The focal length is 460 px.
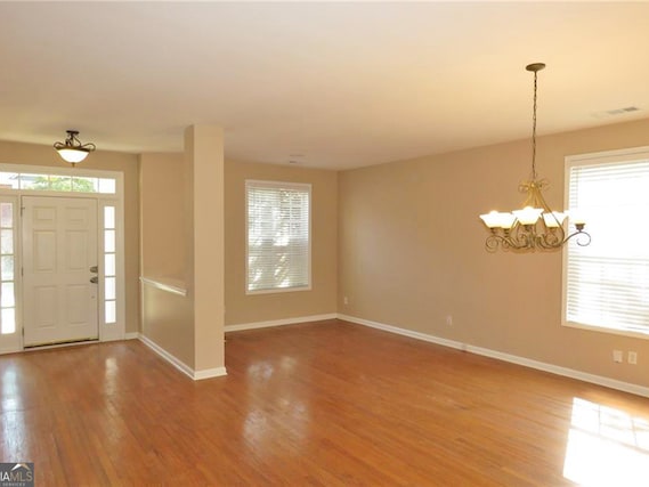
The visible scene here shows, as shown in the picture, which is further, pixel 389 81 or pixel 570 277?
pixel 570 277

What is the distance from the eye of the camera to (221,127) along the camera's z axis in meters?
4.91

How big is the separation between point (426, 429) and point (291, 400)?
4.20 ft

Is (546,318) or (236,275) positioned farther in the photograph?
(236,275)

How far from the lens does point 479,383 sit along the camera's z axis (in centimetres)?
478

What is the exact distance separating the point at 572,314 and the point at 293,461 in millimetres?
3526

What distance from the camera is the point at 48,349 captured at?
605 cm

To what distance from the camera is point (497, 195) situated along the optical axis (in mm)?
5731

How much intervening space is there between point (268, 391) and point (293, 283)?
356 cm

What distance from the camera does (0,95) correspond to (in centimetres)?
376

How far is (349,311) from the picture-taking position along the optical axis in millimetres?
8217

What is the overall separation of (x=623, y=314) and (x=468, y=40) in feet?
11.4

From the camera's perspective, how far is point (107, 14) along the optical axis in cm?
236

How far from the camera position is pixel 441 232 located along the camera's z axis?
6498 mm

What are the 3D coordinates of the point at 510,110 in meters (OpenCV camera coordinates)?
(1.69, -1.21, 4.19)

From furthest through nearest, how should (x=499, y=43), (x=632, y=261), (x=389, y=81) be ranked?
1. (x=632, y=261)
2. (x=389, y=81)
3. (x=499, y=43)

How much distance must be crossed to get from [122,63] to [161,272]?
415cm

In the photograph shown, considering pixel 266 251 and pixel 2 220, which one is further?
pixel 266 251

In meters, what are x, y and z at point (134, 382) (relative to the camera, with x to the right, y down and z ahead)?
(-1.97, 1.44, 4.78)

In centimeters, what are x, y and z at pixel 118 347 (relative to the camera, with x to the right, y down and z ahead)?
(-279, 140, 624)

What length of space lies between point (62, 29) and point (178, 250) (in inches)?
181

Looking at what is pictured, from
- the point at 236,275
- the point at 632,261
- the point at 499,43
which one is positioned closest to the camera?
the point at 499,43

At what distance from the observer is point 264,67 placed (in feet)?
10.3
